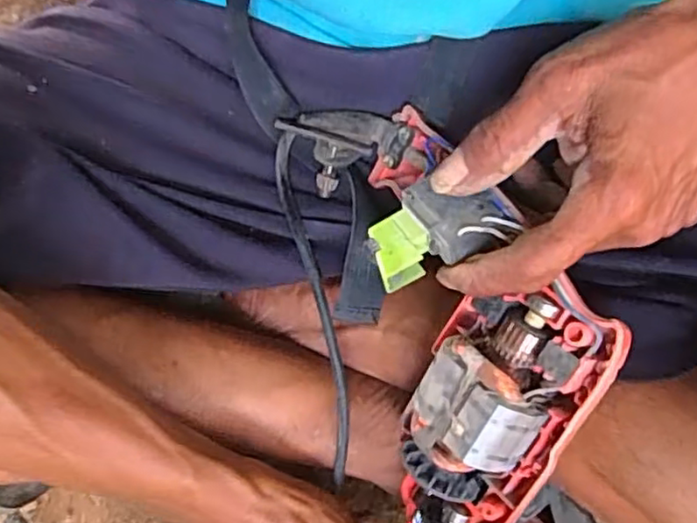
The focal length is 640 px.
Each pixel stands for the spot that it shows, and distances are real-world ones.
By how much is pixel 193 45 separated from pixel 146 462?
222 millimetres

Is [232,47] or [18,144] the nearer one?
[18,144]

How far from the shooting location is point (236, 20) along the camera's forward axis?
340mm

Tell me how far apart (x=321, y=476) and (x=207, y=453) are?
0.298 feet

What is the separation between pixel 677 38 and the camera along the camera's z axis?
0.800ft

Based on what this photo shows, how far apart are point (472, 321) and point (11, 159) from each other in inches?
8.73

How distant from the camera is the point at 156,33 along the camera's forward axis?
0.367m

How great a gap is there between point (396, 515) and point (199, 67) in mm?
293

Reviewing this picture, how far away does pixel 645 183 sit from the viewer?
24.6 centimetres

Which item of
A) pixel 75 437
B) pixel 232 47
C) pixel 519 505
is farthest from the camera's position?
pixel 232 47

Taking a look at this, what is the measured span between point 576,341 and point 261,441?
0.177 m

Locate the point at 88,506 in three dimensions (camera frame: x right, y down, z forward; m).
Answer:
(-0.177, 0.169, 0.427)

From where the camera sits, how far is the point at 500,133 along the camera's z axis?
26.4 cm

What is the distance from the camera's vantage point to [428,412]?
289 millimetres

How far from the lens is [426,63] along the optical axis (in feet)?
1.092

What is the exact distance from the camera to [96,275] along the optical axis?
0.313 metres

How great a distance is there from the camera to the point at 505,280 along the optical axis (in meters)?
0.266

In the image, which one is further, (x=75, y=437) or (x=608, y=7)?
(x=608, y=7)

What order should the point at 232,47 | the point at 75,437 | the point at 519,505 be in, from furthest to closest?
the point at 232,47
the point at 519,505
the point at 75,437

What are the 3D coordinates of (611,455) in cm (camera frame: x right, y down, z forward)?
(11.9, 8.8, 27.4)

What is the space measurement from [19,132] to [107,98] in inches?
2.31

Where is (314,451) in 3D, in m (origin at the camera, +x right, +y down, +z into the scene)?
(-0.019, 0.109, 0.354)
